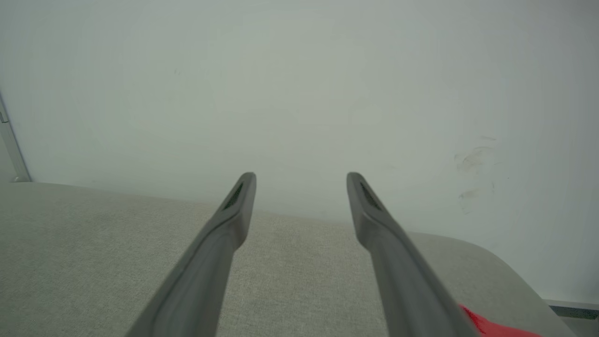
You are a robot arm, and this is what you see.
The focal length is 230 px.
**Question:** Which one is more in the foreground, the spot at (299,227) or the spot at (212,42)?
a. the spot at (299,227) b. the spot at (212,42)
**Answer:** a.

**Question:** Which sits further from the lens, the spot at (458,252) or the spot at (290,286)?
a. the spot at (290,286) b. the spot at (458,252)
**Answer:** b.

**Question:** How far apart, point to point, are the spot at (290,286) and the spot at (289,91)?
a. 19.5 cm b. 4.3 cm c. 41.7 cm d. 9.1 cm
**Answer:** c.

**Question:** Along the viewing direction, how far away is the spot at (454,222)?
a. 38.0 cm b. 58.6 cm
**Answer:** b.

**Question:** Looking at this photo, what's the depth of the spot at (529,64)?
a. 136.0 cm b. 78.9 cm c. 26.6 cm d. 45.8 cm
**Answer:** d.

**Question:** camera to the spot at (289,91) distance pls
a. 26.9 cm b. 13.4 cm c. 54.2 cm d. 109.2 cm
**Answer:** c.

